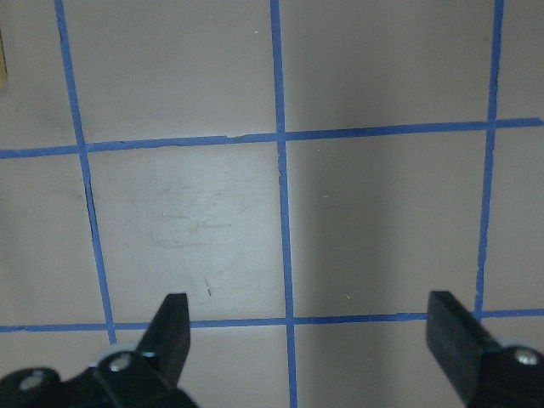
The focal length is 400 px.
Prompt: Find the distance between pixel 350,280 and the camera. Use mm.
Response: 503 millimeters

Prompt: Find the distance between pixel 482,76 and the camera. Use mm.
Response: 442 millimeters

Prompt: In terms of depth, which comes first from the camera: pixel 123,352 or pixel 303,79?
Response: Pixel 123,352

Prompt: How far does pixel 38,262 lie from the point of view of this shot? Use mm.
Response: 513 millimeters

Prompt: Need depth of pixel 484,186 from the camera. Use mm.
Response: 470 millimeters

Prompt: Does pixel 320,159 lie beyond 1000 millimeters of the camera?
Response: Nope

